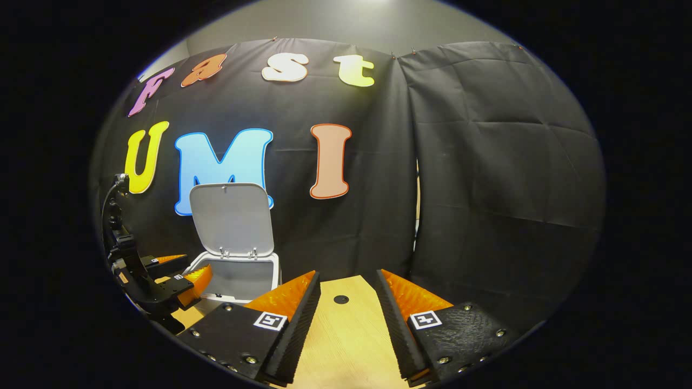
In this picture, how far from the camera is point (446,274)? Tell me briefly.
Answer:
From the lens, point (446,274) is about 0.52 metres away.
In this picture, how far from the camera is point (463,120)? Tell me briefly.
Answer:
From the lens, point (463,120) is about 0.45 metres away.
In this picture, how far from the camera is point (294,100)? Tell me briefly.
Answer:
From the lens, point (294,100) is about 0.50 metres away.
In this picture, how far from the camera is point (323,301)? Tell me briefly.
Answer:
From the lens, point (323,301) is about 0.52 metres away.
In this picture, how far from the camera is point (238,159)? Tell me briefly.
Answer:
From the lens, point (238,159) is about 0.43 metres away.
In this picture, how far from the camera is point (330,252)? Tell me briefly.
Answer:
From the lens, point (330,252) is about 0.65 metres away.
